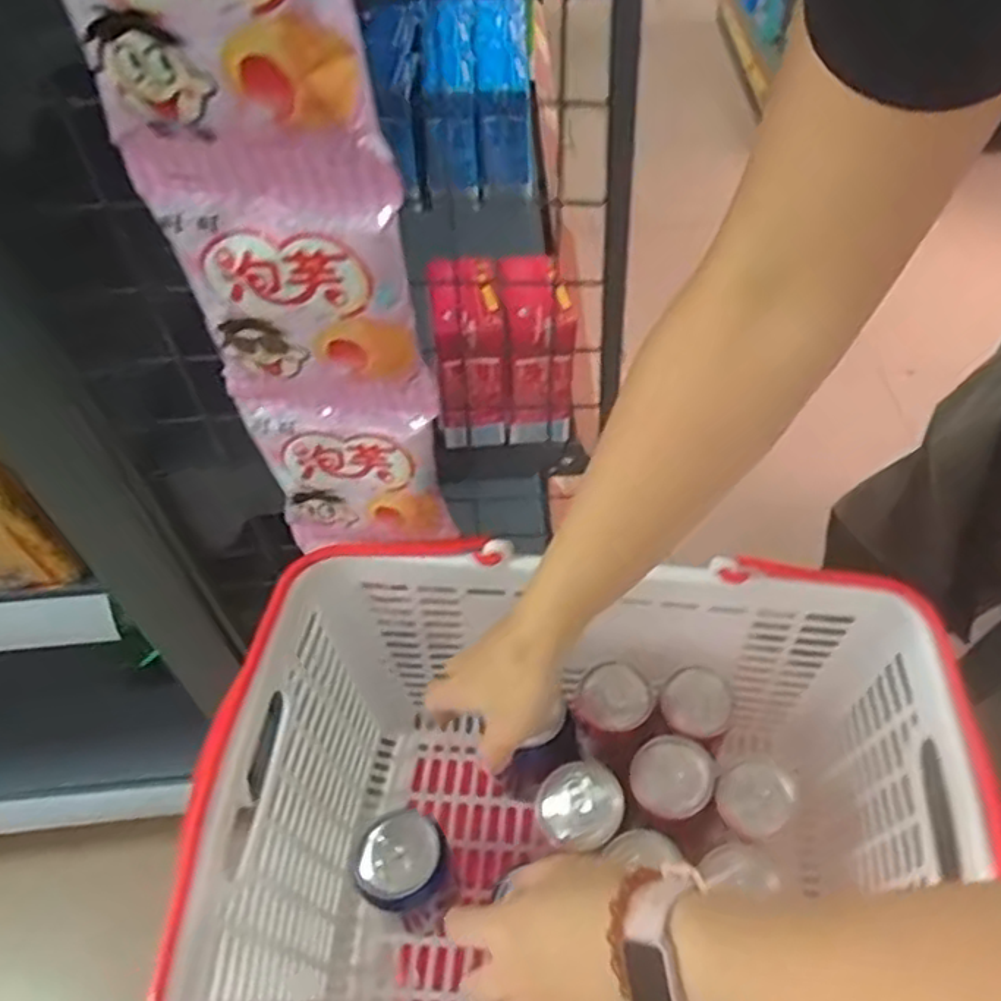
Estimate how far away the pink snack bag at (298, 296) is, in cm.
41.2
